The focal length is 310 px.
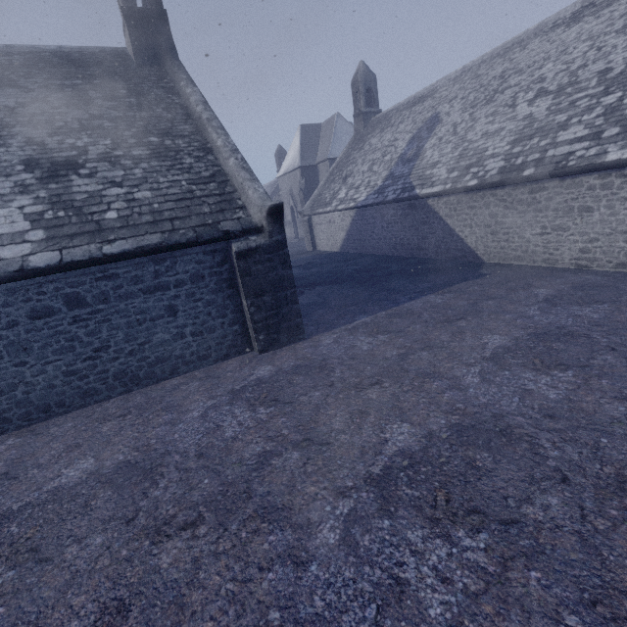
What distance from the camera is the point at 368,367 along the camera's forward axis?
236 inches

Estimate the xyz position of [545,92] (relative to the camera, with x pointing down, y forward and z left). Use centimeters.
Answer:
(-798, 1133, -837)

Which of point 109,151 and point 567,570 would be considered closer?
point 567,570

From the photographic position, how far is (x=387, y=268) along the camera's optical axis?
14.1 m

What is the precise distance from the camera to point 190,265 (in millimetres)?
6719

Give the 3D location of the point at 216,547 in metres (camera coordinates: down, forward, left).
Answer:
(2.33, 3.13, 0.97)

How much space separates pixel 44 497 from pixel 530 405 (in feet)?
21.9

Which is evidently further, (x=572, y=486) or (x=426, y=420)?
(x=426, y=420)

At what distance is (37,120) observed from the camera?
7648 millimetres

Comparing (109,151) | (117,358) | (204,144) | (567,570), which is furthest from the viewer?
(204,144)

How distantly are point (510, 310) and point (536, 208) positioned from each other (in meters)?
4.92

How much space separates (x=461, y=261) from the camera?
13078 millimetres

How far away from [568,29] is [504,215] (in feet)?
27.8

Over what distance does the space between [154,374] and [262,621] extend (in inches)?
216

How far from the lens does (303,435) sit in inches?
177

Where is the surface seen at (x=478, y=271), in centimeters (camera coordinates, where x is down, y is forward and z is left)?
(-147, 1108, -583)

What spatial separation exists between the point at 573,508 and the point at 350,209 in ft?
60.4

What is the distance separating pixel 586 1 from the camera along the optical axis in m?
12.3

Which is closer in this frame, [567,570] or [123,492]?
[567,570]

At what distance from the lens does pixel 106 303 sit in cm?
621

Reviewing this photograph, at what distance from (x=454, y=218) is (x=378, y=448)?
11724 mm

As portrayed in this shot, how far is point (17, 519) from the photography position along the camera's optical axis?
12.8ft

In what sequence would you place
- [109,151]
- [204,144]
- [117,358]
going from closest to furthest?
[117,358] → [109,151] → [204,144]
